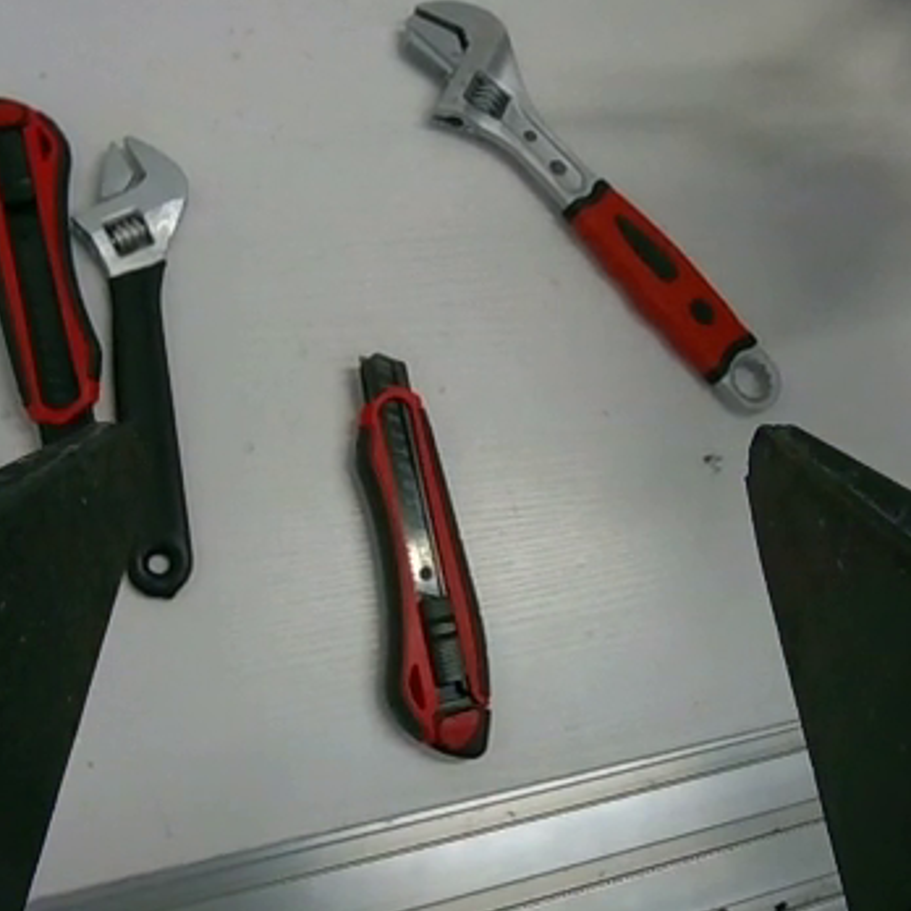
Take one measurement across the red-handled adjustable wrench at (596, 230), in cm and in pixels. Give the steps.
Physical span ≈ 24.4 cm
Edges: (417, 8), (741, 410)
Span in the image = √((741 − 417)² + (410 − 8)²) = 516 px
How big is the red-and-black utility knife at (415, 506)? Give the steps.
Physical span ≈ 15.1 cm
Edges: (397, 362), (446, 752)
Span in the image = √((446 − 397)² + (752 − 362)²) = 393 px
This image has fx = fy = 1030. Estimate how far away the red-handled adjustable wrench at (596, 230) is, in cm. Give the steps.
Depth = focal length × physical span ÷ span in the image = 1030 × 24.4 ÷ 516 = 48.7 cm
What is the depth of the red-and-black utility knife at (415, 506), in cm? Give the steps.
Depth = focal length × physical span ÷ span in the image = 1030 × 15.1 ÷ 393 = 39.6 cm
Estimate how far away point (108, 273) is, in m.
0.412
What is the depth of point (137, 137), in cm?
44.2
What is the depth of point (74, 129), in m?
0.435
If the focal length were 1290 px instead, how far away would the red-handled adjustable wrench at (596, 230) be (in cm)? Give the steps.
Depth = focal length × physical span ÷ span in the image = 1290 × 24.4 ÷ 516 = 61.0 cm
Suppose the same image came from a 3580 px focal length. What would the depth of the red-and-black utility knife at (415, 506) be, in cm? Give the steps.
Depth = focal length × physical span ÷ span in the image = 3580 × 15.1 ÷ 393 = 137.6 cm
